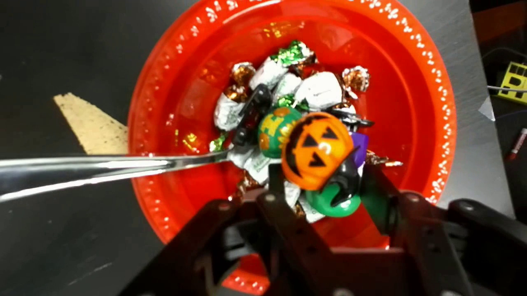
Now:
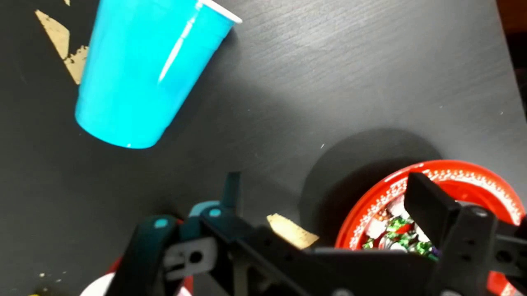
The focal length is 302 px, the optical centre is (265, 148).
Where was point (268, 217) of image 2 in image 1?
[56, 98]
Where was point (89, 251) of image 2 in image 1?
out of view
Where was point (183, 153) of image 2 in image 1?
out of view
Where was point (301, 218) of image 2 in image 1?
[114, 103]
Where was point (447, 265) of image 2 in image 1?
on the gripper
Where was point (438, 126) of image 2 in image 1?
out of view
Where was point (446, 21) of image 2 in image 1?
out of view
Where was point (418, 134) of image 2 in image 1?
out of view
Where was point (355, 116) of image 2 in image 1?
out of view
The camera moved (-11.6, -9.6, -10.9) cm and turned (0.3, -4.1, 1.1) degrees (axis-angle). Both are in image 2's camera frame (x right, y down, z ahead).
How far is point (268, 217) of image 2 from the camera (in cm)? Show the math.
Same point in image 1: (56, 98)
Lens distortion: small
Without the rotation = (56, 98) rotated by (-0.3, 4.1, -1.1) degrees = (86, 105)
Shift in x = 86 - 268 = -182 px
Pixels from centre = 86 - 265 = -179 px
Depth = (focal length · move right - pixels from centre · move ahead) / shift = (302 · (-11.6) - (-179) · (-10.9)) / (-182) = (-3503.2 - 1951.1) / (-182) = -5454.3 / (-182) = 30.0 cm
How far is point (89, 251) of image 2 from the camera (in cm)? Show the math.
Same point in image 1: out of view, so can't triangulate
Estimated depth ≈ 29.5 cm
